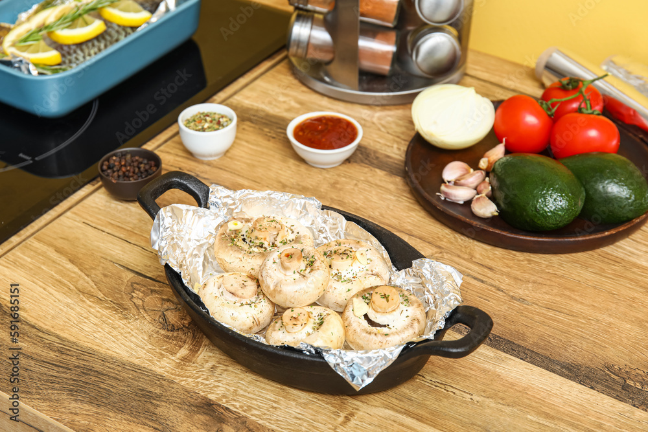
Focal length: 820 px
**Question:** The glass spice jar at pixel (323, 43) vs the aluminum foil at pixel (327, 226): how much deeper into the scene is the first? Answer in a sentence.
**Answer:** Seen from the camera, the glass spice jar at pixel (323, 43) lies further off than the aluminum foil at pixel (327, 226) by about 20.6 centimetres.

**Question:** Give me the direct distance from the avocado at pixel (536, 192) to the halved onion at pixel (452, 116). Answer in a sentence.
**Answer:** From the avocado at pixel (536, 192) to the halved onion at pixel (452, 116) it is 12.4 centimetres.

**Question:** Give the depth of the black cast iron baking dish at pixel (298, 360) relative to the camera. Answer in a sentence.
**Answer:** From the lens, the black cast iron baking dish at pixel (298, 360) is about 53.8 centimetres away.

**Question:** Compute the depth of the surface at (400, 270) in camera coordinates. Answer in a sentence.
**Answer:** In camera coordinates, the surface at (400, 270) has a depth of 61.8 centimetres.

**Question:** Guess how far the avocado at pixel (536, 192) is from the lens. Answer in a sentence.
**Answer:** Relative to the camera, the avocado at pixel (536, 192) sits at a depth of 67.8 centimetres.

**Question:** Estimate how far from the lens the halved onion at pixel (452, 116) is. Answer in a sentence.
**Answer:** The halved onion at pixel (452, 116) lies at roughly 76.1 centimetres from the camera.

